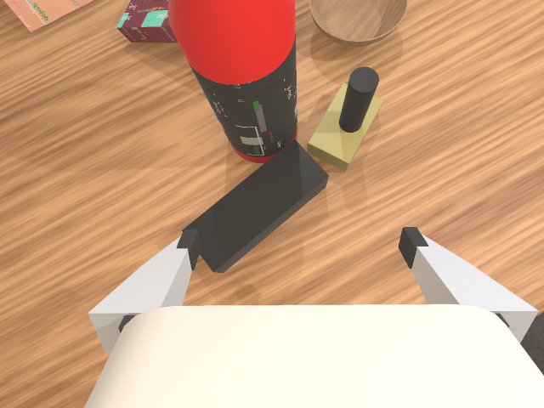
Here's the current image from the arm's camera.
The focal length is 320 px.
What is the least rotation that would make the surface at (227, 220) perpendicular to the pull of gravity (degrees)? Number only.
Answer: 0
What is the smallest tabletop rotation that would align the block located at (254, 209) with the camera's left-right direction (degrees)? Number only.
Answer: 40
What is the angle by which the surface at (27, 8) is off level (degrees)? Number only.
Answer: 58
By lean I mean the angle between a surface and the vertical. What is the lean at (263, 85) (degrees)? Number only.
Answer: 0
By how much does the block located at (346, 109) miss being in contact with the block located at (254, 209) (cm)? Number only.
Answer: 0.9
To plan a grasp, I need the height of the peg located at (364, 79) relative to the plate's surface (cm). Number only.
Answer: 5.9
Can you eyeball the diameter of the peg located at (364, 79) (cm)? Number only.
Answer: 1.9
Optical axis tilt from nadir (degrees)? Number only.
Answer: 14
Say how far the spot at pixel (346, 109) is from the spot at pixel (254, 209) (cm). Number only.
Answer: 10.0
